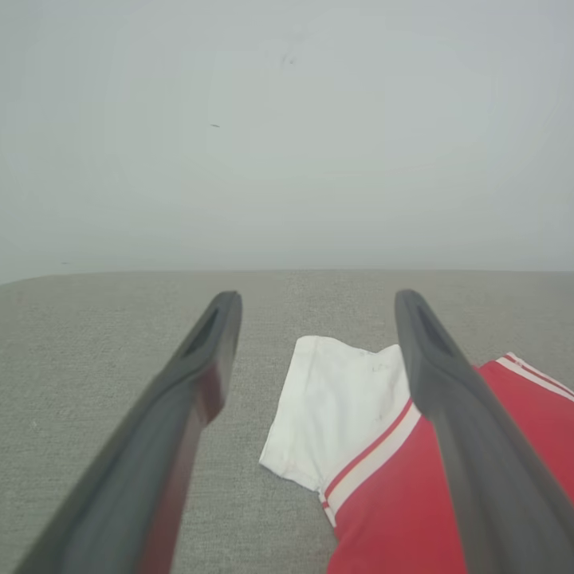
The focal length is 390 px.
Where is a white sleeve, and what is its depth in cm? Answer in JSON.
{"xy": [343, 401], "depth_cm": 29.4}
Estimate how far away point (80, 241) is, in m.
0.640
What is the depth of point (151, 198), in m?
0.620
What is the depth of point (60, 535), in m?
0.051
